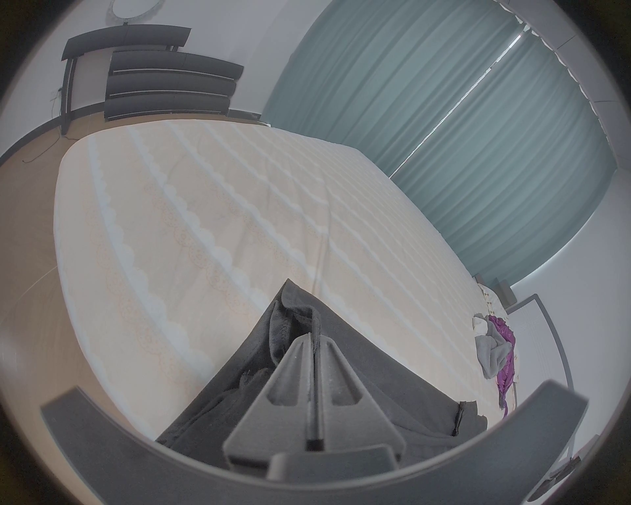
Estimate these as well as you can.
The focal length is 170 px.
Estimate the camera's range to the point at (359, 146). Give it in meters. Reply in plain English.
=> The camera is separated from the point at (359, 146) by 1.42 metres.
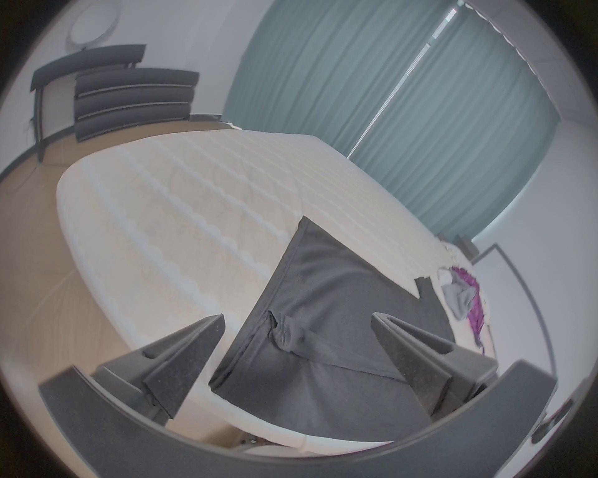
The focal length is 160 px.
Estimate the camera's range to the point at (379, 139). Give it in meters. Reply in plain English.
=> The camera is separated from the point at (379, 139) by 1.27 metres.
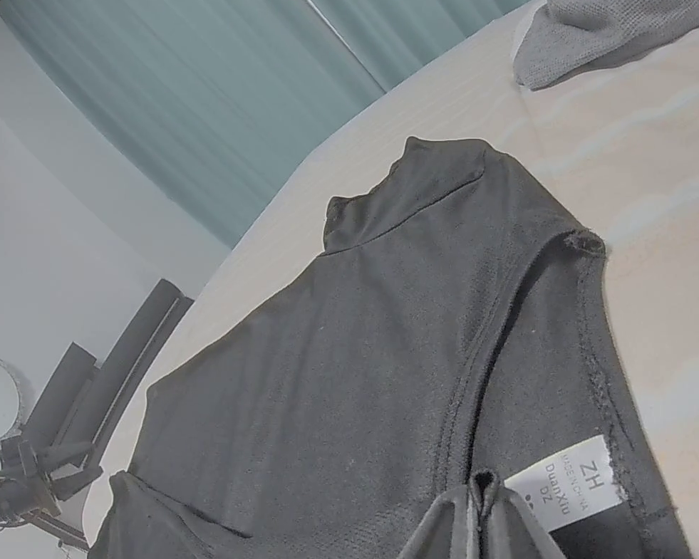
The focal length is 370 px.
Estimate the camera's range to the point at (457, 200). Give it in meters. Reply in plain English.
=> The camera is separated from the point at (457, 200) by 0.23 metres.
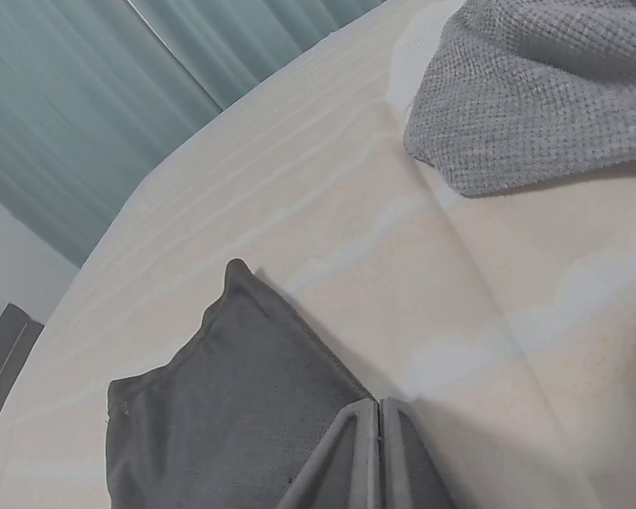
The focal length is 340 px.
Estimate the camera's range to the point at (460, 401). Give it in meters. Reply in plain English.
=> The camera is separated from the point at (460, 401) by 0.09 metres.
